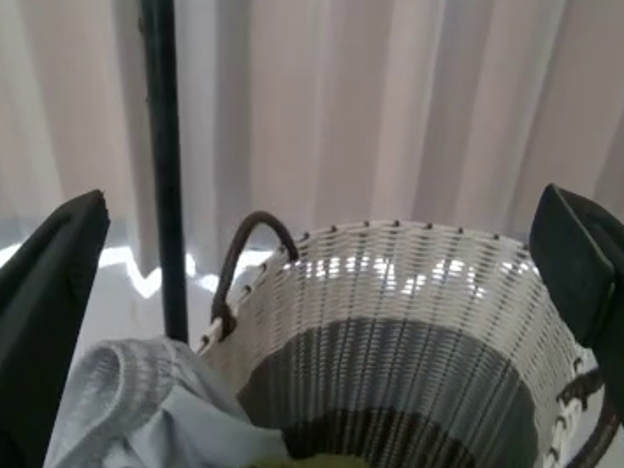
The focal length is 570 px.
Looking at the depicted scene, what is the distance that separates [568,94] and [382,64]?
36.4 cm

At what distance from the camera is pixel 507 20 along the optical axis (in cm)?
104.0

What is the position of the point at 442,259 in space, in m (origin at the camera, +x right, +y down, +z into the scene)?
(0.160, 0.031, 0.713)

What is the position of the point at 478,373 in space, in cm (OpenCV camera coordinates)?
(21.7, 18.2, 75.7)

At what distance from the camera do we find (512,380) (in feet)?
2.323

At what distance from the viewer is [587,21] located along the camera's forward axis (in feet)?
3.432

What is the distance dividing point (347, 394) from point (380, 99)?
0.607 meters

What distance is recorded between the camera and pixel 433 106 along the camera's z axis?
1.110m

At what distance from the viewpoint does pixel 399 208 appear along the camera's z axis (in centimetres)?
125.4

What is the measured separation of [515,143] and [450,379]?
580 mm

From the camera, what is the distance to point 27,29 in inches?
40.31

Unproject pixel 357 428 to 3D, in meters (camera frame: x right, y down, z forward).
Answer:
(0.064, 0.275, 0.814)

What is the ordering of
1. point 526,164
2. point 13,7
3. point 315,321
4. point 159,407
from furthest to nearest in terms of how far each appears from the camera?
point 526,164
point 13,7
point 315,321
point 159,407

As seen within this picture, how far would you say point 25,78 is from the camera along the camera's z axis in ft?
3.543

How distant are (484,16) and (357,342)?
2.123 feet

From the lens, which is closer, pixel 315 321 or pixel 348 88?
pixel 315 321

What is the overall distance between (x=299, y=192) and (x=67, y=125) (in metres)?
0.505

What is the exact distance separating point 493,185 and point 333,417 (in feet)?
2.143

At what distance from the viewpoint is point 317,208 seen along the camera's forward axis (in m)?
1.265

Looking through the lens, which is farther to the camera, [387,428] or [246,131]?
[246,131]

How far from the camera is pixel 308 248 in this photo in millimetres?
645

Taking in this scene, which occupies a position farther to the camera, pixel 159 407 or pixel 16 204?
pixel 16 204

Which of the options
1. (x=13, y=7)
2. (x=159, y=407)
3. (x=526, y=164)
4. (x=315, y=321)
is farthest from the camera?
(x=526, y=164)
